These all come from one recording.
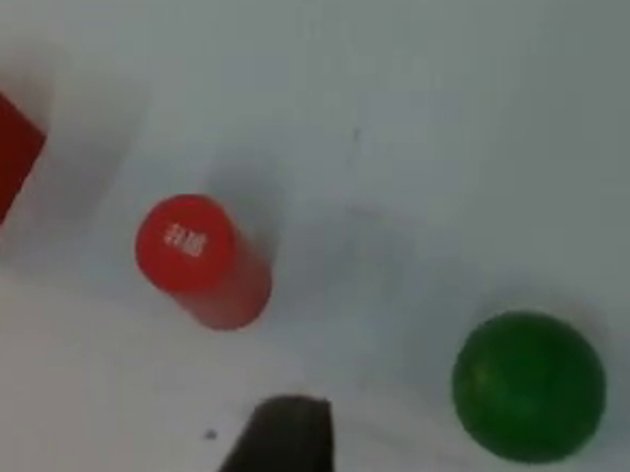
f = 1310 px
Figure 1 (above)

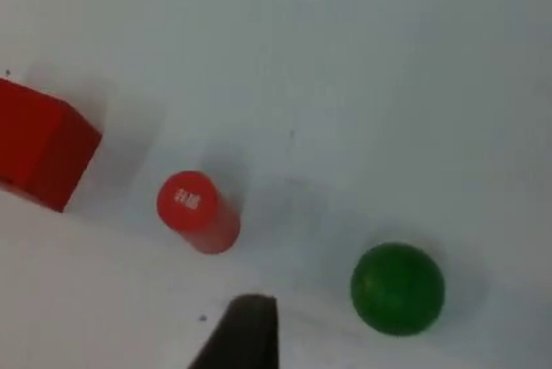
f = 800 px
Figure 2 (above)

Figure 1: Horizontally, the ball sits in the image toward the right.
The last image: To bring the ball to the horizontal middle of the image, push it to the left.
